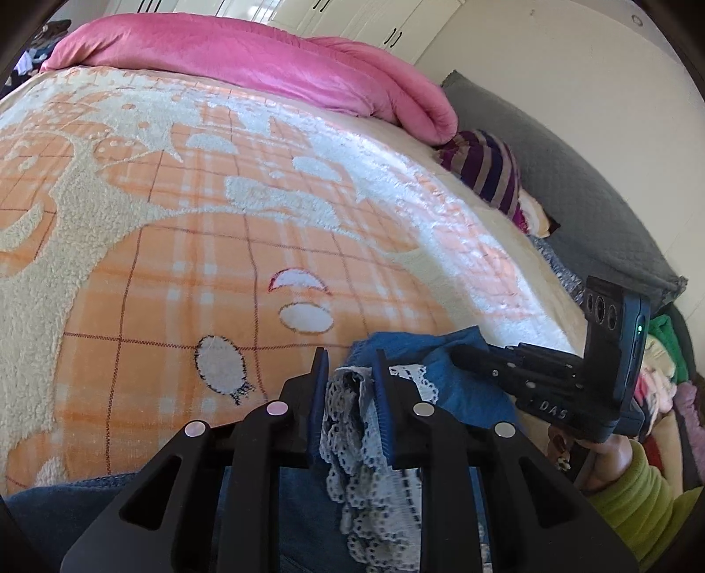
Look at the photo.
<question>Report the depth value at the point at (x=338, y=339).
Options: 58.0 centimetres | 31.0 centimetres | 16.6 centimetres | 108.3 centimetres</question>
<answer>16.6 centimetres</answer>
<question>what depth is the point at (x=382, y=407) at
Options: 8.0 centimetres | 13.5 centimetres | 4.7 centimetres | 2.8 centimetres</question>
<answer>8.0 centimetres</answer>
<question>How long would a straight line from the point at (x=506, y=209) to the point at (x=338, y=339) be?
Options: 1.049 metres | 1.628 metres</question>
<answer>1.049 metres</answer>
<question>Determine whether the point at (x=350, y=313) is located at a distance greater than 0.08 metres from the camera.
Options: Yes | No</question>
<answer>Yes</answer>
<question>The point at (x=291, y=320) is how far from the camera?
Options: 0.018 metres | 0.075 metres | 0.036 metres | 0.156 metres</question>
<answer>0.156 metres</answer>
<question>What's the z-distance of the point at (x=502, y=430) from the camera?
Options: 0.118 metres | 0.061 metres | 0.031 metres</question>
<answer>0.061 metres</answer>
